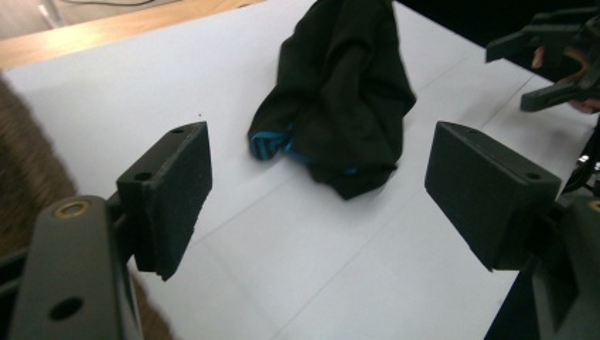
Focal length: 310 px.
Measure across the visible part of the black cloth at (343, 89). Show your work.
True span ≈ 14.7 cm
Opposite edges: (279, 64), (405, 114)
Span in pixels = √((405 − 279)² + (114 − 64)²) = 136 px
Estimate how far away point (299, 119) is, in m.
0.304
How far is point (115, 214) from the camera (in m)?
0.074
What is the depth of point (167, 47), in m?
0.392
